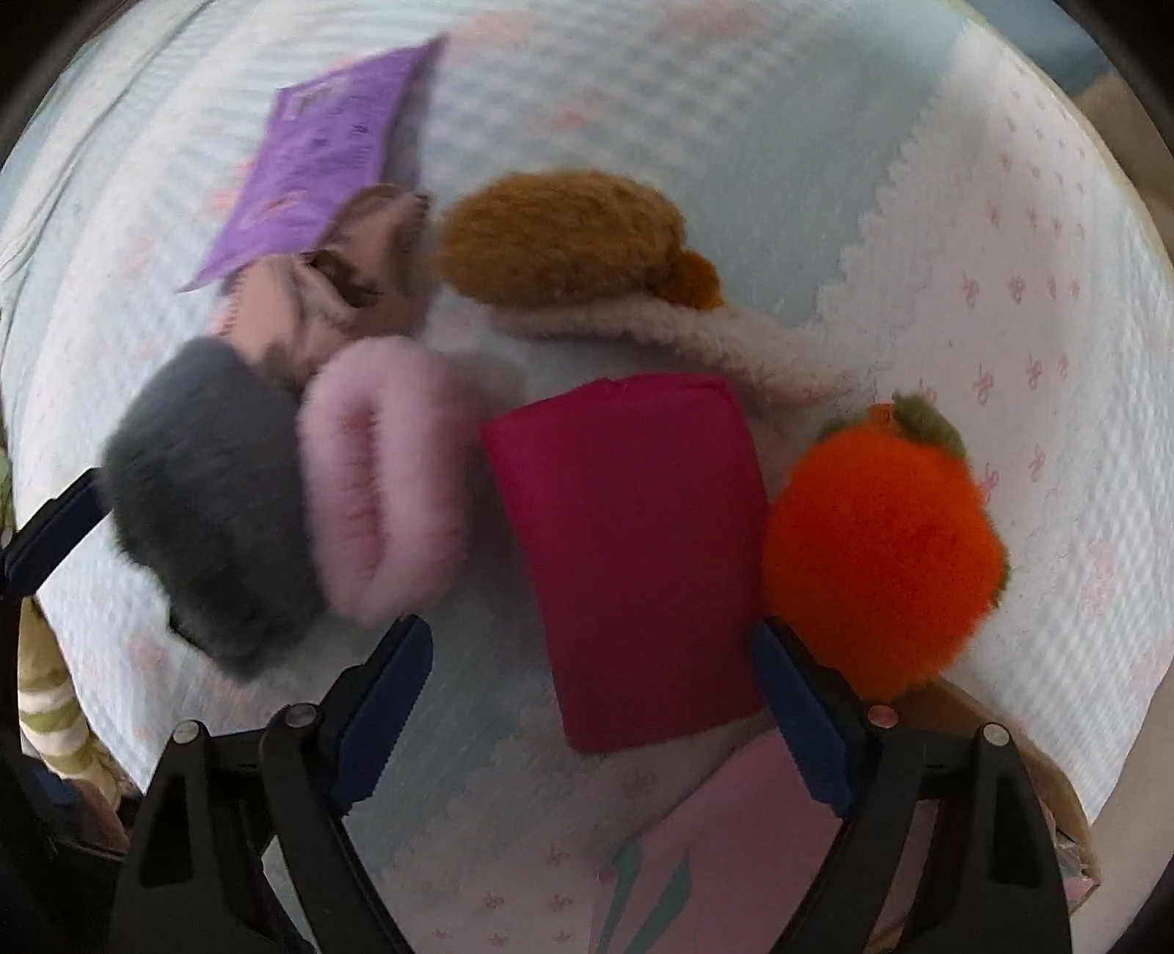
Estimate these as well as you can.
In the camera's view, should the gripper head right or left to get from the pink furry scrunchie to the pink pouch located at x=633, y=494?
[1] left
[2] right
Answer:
2
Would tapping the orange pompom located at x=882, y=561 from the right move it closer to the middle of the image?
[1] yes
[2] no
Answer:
1
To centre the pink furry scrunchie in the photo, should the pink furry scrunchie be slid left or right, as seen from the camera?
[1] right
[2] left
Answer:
1
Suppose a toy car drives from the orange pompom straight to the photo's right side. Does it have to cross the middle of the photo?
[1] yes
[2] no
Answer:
2
